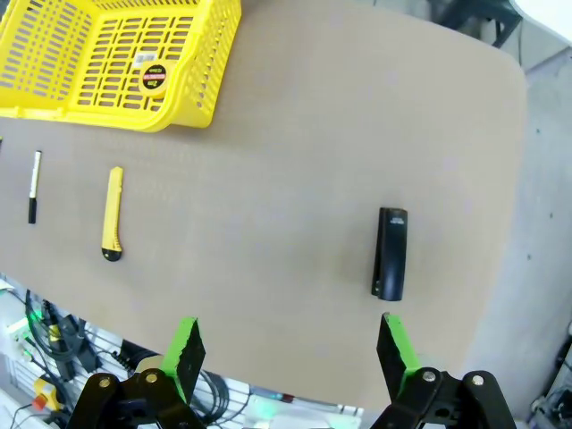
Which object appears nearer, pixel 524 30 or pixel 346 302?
pixel 346 302

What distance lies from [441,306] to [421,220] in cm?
12.5

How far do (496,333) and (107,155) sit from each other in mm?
1365

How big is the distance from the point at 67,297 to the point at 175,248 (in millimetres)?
316

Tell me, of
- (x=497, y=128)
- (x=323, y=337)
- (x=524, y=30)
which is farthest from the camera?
(x=524, y=30)

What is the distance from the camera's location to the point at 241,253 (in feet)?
1.531

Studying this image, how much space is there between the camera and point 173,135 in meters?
0.472

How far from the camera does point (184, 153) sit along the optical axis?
471 mm

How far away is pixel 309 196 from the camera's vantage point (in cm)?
43.3

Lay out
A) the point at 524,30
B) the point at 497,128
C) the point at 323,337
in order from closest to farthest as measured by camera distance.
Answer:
1. the point at 497,128
2. the point at 323,337
3. the point at 524,30

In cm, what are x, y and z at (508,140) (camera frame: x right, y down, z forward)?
(30.9, -11.4, 35.6)

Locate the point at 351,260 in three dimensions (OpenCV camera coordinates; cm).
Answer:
(9.6, 4.8, 43.0)

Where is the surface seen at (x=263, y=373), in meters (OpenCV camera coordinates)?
(-0.027, 0.237, 0.484)

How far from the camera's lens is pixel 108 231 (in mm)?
507

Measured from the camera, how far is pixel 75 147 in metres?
0.528

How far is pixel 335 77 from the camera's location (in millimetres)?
403

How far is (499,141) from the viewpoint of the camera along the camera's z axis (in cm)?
36.0

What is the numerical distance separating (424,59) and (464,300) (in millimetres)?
336

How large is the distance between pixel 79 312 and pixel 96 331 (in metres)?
0.052

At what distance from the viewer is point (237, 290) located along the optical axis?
18.75 inches

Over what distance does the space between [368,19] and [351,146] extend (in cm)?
18.8

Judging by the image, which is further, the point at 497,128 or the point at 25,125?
the point at 25,125

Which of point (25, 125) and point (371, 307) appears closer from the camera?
point (371, 307)
